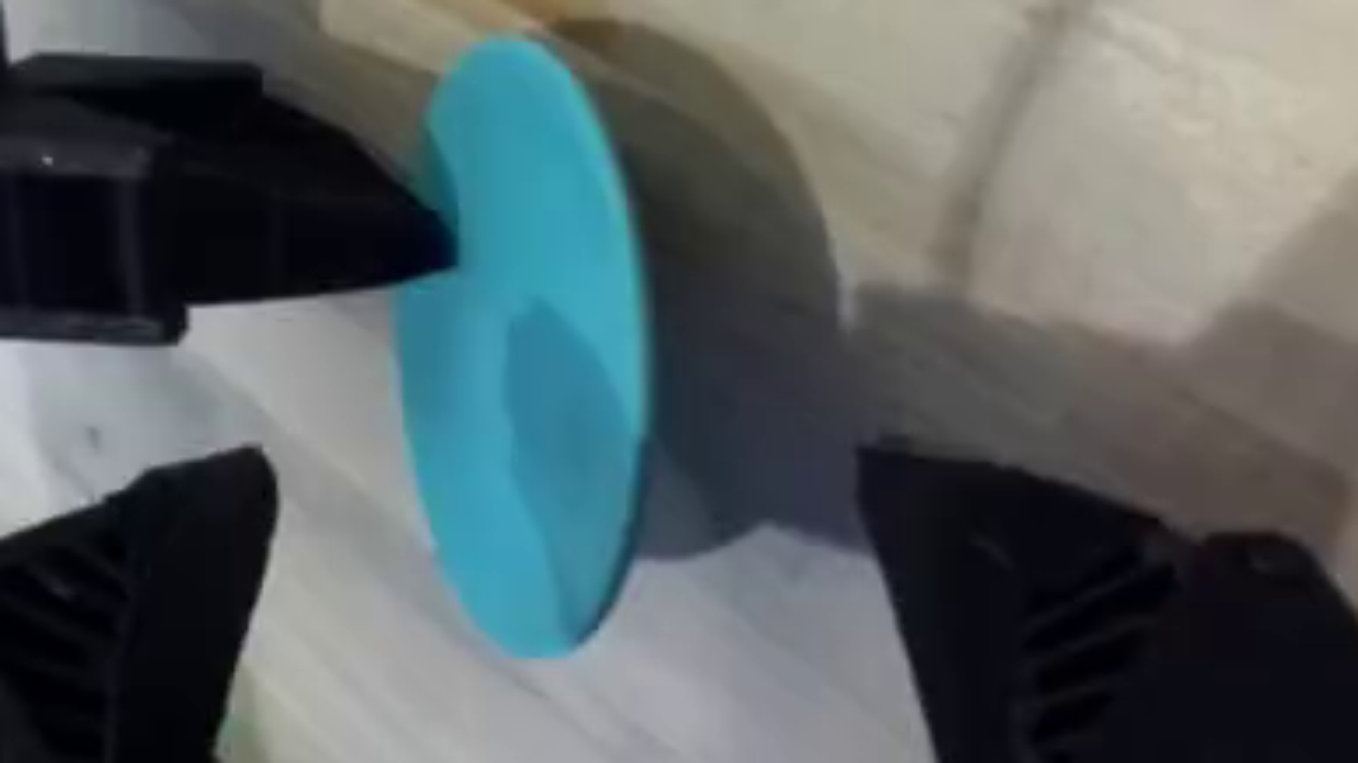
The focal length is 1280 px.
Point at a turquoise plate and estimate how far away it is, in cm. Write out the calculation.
Location: (540, 344)
Edges: (521, 36), (521, 656)
Size in the image = 656 − 36 = 620 px
True size ≈ 11.3 cm
Distance from the camera = focal length × true size / size in the image = 1280 × 11.3 / 620 = 23.3 cm
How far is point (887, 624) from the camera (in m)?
0.240
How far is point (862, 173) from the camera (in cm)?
21.4
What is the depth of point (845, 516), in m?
0.238
